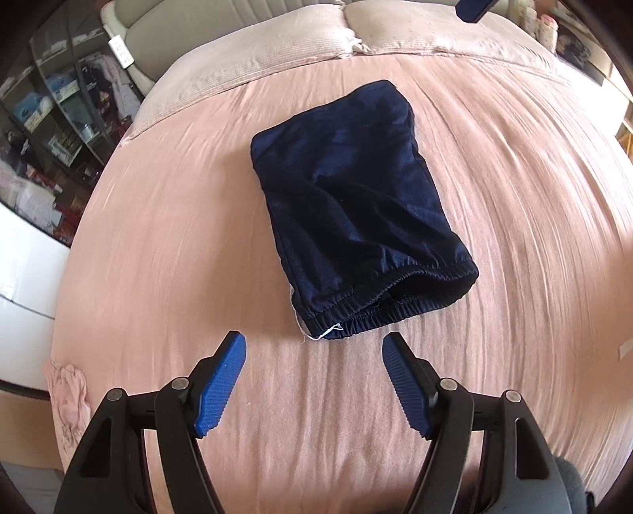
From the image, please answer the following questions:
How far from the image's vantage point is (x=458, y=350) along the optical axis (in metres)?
0.162

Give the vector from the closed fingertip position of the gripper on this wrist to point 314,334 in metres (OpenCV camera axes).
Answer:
(0.001, 0.006, 0.024)

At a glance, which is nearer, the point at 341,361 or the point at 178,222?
the point at 341,361

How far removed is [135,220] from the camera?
0.324 metres

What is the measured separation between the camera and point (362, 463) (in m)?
0.148

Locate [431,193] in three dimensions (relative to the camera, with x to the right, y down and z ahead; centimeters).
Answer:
(10.3, -6.8, 18.7)

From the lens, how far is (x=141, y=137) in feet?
1.541

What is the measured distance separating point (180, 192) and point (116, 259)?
16.0 centimetres

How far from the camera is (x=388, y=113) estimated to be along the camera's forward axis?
23.7 centimetres

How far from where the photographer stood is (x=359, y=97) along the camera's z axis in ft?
0.800

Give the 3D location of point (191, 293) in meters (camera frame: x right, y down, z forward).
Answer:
(-0.132, 0.024, 0.241)

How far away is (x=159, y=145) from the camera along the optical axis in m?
0.405

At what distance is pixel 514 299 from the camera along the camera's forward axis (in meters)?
0.162

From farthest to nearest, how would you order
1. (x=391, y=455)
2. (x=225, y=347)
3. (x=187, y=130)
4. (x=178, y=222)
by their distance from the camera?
(x=187, y=130), (x=178, y=222), (x=391, y=455), (x=225, y=347)

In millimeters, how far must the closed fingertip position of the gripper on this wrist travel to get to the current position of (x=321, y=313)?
25

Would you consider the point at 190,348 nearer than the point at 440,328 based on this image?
No

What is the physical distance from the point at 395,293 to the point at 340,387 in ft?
0.279

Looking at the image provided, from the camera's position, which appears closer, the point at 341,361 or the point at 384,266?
the point at 384,266

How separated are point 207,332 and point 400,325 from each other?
0.179 metres

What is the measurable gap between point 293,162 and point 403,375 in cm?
22.6

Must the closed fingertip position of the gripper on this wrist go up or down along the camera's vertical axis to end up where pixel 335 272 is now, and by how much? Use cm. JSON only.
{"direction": "up", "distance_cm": 3.4}

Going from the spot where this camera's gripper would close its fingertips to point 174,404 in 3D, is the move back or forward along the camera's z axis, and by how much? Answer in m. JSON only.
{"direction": "back", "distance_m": 0.069}

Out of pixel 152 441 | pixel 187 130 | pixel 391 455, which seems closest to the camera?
pixel 391 455

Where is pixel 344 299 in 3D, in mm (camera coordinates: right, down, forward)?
(20, 17, 153)

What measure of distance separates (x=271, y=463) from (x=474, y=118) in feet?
1.542

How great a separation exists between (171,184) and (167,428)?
0.383 metres

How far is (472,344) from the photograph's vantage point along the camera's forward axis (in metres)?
0.160
